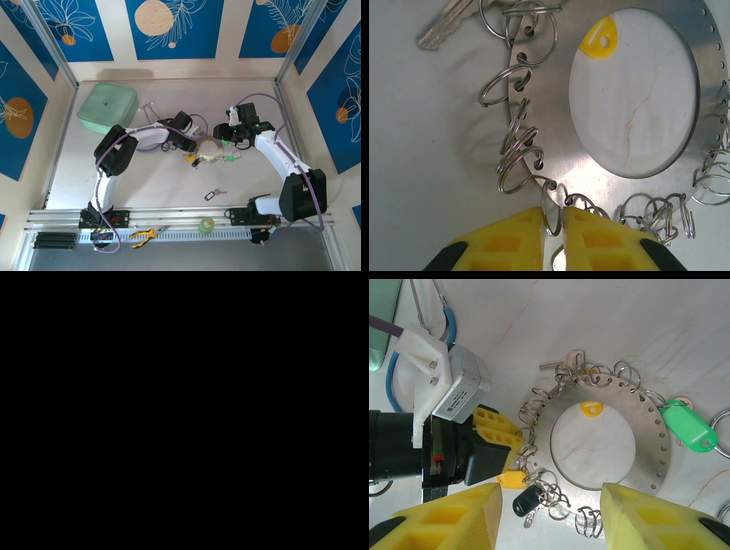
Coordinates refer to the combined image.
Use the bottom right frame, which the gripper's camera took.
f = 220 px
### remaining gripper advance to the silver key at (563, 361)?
~0.165 meters

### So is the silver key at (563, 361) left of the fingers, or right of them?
right

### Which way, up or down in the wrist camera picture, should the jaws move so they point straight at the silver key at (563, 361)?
up

